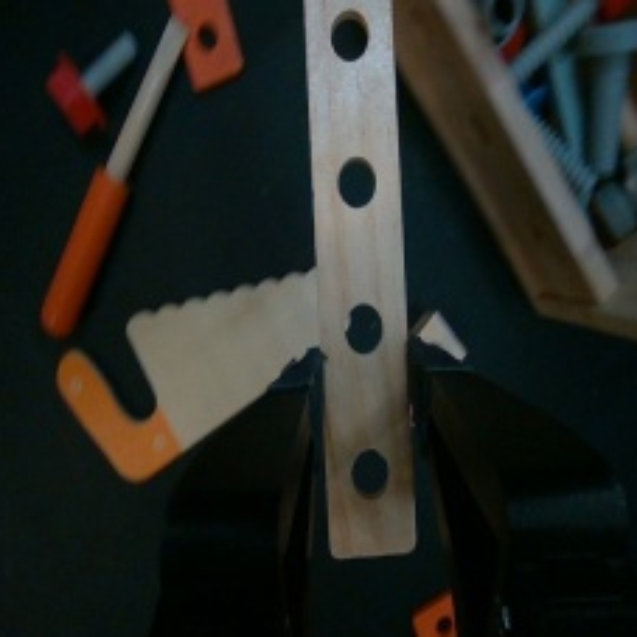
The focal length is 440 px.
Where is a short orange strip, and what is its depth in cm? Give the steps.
Position in the image: (197, 12)
Edge pixels: (179, 24), (228, 10)
Size in the image = √((228 − 179)² + (24 − 10)²) = 51 px
Real size ≈ 2.9 cm
Distance from the camera = focal length × real size / size in the image = 440 × 2.9 / 51 = 25.0 cm
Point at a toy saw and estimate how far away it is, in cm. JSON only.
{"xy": [209, 349], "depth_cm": 27.3}
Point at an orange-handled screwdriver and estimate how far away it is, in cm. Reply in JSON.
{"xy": [108, 195], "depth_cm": 24.9}
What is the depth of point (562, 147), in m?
0.233
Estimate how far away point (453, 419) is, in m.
0.096
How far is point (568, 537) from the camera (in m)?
0.071
